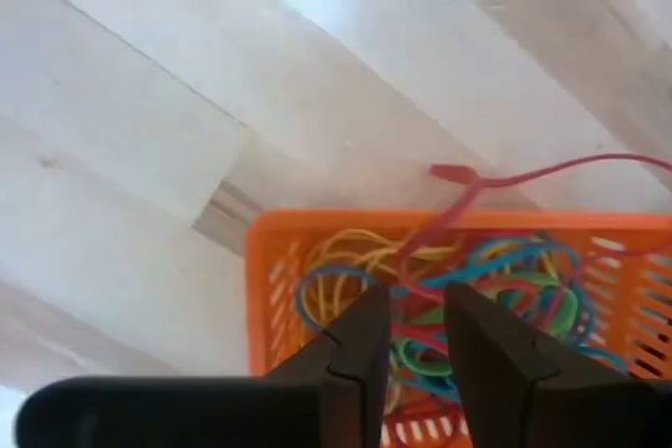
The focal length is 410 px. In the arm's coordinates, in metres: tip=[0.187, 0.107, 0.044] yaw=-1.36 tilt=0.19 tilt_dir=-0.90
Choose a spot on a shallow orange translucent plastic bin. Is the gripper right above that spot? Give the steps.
Shallow orange translucent plastic bin: pixel (658, 293)
Spot straight below the gripper: (388, 244)
Error right in the picture ≈ 0.100 m
Error up in the picture ≈ -0.018 m
Picture right, in the arm's axes = (cos(yaw), sin(yaw)) = (cos(-1.36), sin(-1.36)) = (0.209, -0.978)
Picture up, in the arm's axes = (-sin(yaw), cos(yaw)) = (0.978, 0.209)
Move = error right × picture right + error up × picture up = 0.100 × (0.209, -0.978) + (-0.018) × (0.978, 0.209) = (0.003, -0.102) m
Goal = tip + move = (0.187, 0.107) + (0.003, -0.102) = (0.190, 0.005) m
Length of the move = √(0.003² + (-0.102)²) = 0.102 m
Lined up (within 0.02 m)? 0.102 ≥ 0.02, so no
